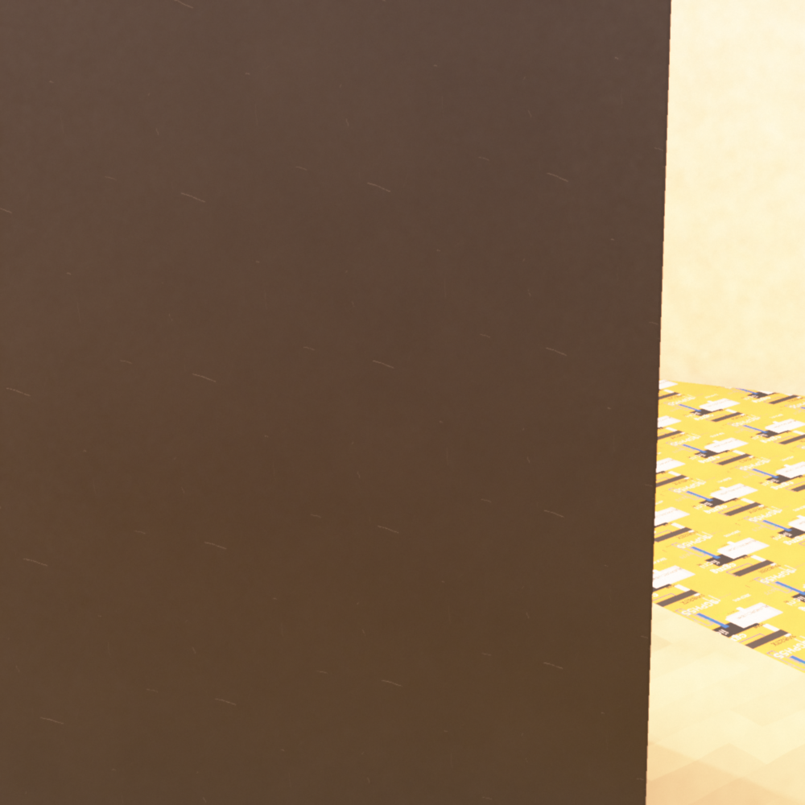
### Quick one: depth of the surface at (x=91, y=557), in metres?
The range from the camera to the surface at (x=91, y=557) is 0.680 m.

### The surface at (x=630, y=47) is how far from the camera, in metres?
The estimated depth of the surface at (x=630, y=47) from the camera is 0.656 m.

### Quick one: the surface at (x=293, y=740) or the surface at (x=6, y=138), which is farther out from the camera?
Of the surface at (x=6, y=138) and the surface at (x=293, y=740), the more remote from the camera is the surface at (x=293, y=740).

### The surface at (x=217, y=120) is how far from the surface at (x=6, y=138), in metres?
As the crow flies, the surface at (x=6, y=138) to the surface at (x=217, y=120) is 0.084 m.

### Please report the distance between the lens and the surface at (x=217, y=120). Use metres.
The surface at (x=217, y=120) sits 0.633 m from the camera.

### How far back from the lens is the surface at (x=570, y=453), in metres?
The distance from the camera to the surface at (x=570, y=453) is 0.708 m.

